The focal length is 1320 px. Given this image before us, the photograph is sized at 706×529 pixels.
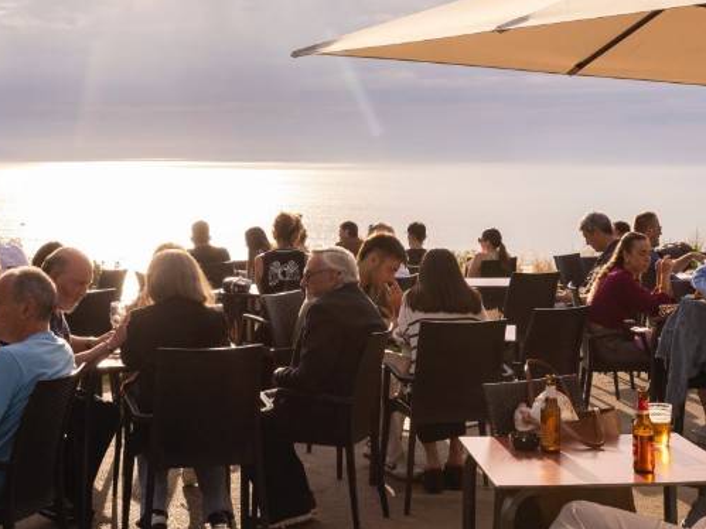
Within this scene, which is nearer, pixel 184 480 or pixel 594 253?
pixel 184 480

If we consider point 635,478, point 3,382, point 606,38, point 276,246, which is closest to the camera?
point 635,478

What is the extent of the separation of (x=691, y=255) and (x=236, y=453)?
6777 mm

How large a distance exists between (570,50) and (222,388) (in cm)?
223

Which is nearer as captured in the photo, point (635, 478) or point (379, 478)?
point (635, 478)

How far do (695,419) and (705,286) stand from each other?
1.22 meters

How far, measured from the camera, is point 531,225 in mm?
71181

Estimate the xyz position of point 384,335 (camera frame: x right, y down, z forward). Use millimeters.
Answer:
(142, 318, 6010)

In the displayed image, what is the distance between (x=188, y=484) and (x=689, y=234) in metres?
19.7

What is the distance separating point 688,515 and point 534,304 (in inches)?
123

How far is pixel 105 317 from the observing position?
818 centimetres

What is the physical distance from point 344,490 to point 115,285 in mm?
4684

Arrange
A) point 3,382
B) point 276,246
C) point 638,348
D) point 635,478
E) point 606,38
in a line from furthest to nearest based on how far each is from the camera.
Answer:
point 276,246 → point 638,348 → point 606,38 → point 3,382 → point 635,478

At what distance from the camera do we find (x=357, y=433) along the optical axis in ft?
19.9

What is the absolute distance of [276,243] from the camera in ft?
31.8

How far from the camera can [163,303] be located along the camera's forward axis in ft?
18.8

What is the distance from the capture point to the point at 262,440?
576 cm

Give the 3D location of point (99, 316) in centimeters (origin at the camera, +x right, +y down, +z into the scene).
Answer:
(-153, 31, 811)

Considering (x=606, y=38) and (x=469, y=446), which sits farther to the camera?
(x=606, y=38)

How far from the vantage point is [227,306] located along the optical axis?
29.5ft

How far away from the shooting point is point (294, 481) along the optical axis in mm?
6037

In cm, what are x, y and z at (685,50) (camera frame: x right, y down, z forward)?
(164, -106, 644)

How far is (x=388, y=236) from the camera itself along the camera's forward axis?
736 centimetres
